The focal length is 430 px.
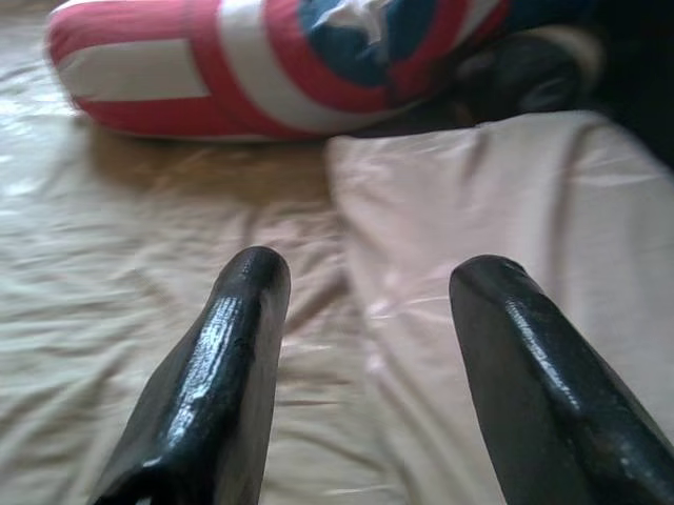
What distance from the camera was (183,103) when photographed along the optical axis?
60.0cm

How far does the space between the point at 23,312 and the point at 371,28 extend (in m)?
0.550

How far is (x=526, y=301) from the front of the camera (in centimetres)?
7.7

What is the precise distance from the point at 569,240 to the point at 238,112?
17.90 inches

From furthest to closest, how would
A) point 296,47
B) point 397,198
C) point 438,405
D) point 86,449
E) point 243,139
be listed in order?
point 243,139 → point 296,47 → point 397,198 → point 86,449 → point 438,405

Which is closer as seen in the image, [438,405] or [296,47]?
[438,405]

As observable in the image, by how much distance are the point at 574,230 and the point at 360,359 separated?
0.245m

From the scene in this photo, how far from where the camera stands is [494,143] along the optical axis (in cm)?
52.6

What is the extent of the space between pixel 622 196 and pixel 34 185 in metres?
0.765

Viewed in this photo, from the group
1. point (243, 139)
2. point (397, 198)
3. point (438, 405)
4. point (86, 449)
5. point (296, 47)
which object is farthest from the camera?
point (243, 139)

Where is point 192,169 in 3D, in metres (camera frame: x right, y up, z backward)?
(-0.232, 0.126, -0.655)

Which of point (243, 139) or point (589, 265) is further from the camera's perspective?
point (243, 139)

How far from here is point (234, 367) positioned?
0.060 meters

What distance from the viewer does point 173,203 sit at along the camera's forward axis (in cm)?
60.3

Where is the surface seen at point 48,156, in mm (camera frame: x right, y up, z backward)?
(-468, 152, -672)

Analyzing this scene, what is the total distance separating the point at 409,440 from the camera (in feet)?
1.069

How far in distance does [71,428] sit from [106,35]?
1.640 ft

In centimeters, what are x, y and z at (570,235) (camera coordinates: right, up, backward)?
(21.7, 1.6, -40.9)

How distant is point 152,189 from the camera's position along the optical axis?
622 mm

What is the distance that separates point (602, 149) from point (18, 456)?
663mm

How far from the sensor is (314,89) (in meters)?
0.586

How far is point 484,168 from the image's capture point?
0.497m

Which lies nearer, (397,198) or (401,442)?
(401,442)
